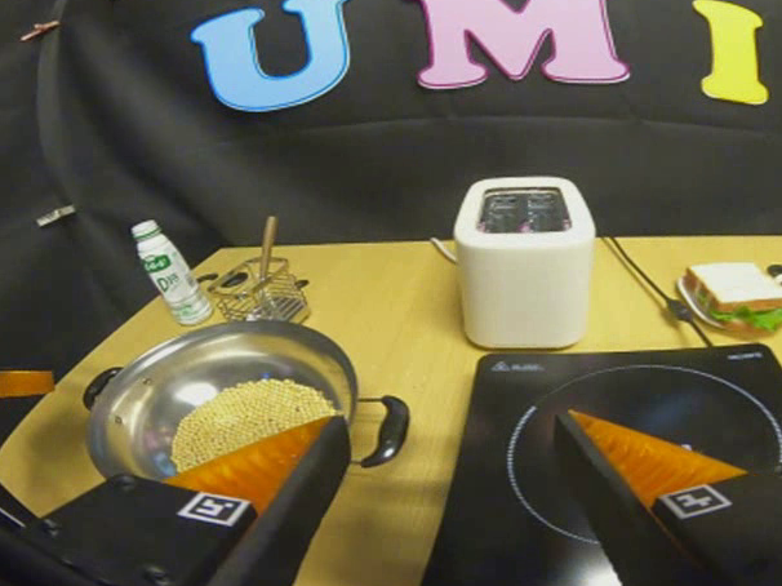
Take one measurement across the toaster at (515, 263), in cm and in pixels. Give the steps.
True span ≈ 12.0 cm
Edges: (456, 263), (592, 263)
Span in the image = 592 − 456 = 136 px
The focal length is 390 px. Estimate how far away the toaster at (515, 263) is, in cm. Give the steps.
Distance = focal length × true span ÷ span in the image = 390 × 12.0 ÷ 136 = 34.4 cm
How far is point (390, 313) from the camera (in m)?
0.50
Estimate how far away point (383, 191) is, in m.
0.74
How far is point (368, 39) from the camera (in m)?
0.55
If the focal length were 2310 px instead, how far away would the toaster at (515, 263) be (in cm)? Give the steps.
Distance = focal length × true span ÷ span in the image = 2310 × 12.0 ÷ 136 = 203.8 cm
